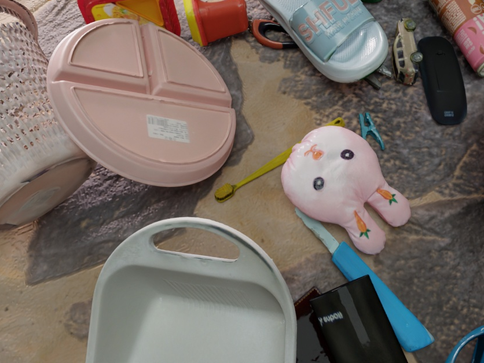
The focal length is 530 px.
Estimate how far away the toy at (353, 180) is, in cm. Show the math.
Edge pixels: (292, 148), (405, 224)
Actual size across the line of sight: about 16.1 cm
Size in the image = sqrt((405 - 292)^2 + (224 - 148)^2) = 136 px
Depth = focal length * actual size / size in the image = 530 * 16.1 / 136 = 62.7 cm
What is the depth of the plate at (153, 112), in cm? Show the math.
Edge pixels: (50, 102), (231, 102)
Actual size across the line of sight: about 21.0 cm
Size in the image = 231 - 50 = 181 px
Depth = focal length * actual size / size in the image = 530 * 21.0 / 181 = 61.5 cm
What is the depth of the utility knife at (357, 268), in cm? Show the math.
Edge pixels: (296, 208), (421, 348)
Actual size across the line of sight: about 21.4 cm
Size in the image = sqrt((421 - 296)^2 + (348 - 208)^2) = 188 px
Depth = focal length * actual size / size in the image = 530 * 21.4 / 188 = 60.3 cm
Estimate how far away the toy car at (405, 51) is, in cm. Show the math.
Edge pixels: (403, 18), (410, 85)
Actual size across the line of sight: about 9.0 cm
Size in the image = sqrt((410 - 403)^2 + (85 - 18)^2) = 67 px
Depth = focal length * actual size / size in the image = 530 * 9.0 / 67 = 71.2 cm
